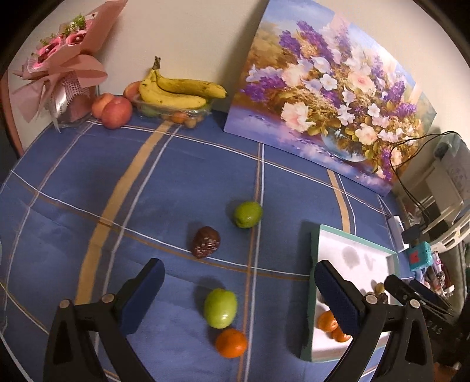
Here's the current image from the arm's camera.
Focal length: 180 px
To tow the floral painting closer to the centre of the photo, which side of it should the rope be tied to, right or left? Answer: Left
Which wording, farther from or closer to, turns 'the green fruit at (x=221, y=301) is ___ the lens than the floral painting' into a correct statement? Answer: Closer to
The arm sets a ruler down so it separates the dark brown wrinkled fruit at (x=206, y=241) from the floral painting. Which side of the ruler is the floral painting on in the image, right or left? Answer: Right
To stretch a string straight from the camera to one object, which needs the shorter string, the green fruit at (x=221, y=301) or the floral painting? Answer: The green fruit
